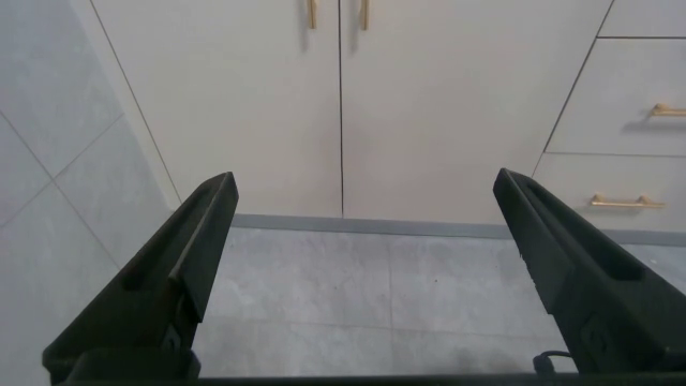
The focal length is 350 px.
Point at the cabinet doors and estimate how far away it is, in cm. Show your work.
Location: (450, 108)
Endpoints: (343, 112), (558, 112)
Size in pixels = 558 - 343 = 215 px
Physical size ≈ 40.1 cm
Distance = focal length × physical size / size in pixels = 350 × 40.1 / 215 = 65.3 cm
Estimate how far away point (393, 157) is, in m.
0.737
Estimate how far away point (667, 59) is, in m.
0.564
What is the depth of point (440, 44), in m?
0.569
